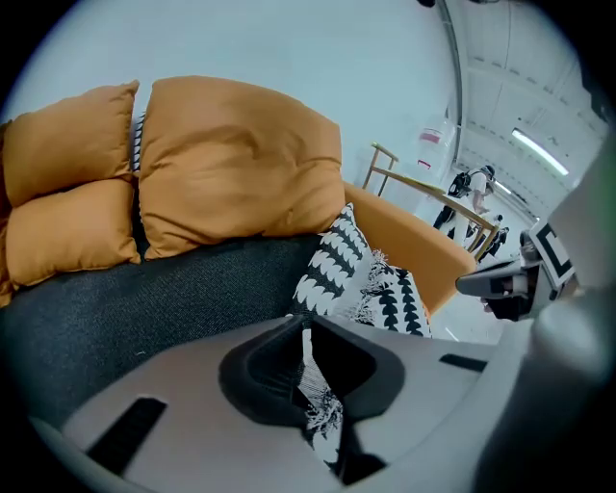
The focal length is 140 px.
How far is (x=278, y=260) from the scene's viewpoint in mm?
268

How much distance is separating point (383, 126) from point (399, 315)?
3.255 ft

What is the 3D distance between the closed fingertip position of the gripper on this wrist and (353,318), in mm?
93

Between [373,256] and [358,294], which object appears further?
[373,256]

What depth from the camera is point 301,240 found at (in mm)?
347

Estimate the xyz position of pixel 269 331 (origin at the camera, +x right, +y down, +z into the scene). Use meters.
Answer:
(-0.025, 0.053, 0.079)

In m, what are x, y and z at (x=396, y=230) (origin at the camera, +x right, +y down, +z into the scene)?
(0.251, -0.044, 0.391)

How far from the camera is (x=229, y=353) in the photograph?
0.055 m

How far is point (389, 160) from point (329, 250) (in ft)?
3.122

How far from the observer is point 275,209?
29.4 centimetres

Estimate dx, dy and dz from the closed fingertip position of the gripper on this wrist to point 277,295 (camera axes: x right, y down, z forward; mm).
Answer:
(-58, 22, 102)

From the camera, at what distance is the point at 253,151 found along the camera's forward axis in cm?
24.0

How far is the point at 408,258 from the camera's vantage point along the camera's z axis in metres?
0.373

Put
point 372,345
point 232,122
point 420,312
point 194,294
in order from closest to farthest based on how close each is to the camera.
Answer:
point 372,345, point 194,294, point 232,122, point 420,312

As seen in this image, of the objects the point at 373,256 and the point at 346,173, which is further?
the point at 346,173

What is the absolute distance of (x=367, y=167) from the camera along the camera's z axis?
814 mm

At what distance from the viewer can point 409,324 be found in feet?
0.698

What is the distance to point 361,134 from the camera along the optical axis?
0.629 m

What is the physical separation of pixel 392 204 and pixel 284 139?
37.2 centimetres

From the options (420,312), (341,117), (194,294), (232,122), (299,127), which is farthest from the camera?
(341,117)

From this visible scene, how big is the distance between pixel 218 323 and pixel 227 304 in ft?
0.092

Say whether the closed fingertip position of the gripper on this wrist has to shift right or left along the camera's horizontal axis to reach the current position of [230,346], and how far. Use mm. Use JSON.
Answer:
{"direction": "left", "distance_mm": 50}

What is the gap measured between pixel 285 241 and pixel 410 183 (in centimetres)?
62.2

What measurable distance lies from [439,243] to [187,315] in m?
0.528

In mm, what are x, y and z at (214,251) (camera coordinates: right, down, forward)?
(-171, 11, 231)

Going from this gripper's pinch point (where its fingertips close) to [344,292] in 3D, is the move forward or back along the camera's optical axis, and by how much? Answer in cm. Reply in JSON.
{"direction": "forward", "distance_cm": 11.4}

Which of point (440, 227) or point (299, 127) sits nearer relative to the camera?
point (299, 127)
